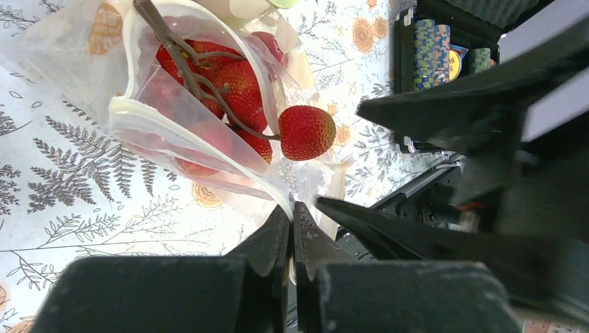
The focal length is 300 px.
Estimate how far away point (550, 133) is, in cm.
14.5
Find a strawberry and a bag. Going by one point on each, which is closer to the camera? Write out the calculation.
Strawberry: at (305, 123), depth ≈ 18.6 cm
Bag: at (109, 75), depth ≈ 23.7 cm
Compare the depths: 18.6 < 23.7
Closer: strawberry
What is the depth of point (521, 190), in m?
0.131
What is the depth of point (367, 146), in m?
0.426
